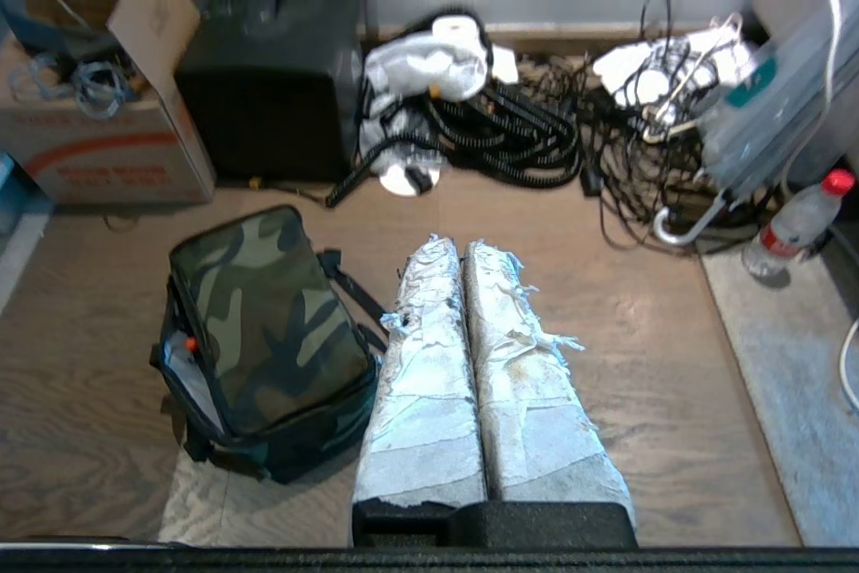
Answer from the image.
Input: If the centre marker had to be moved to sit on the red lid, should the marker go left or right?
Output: Right.
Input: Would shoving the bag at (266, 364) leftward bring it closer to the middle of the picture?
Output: No.
